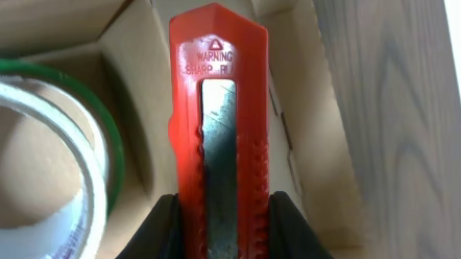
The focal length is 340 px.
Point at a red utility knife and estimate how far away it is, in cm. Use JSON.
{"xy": [217, 40], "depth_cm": 7.6}
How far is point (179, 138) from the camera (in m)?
0.081
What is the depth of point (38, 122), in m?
0.180
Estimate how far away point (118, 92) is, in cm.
18.6
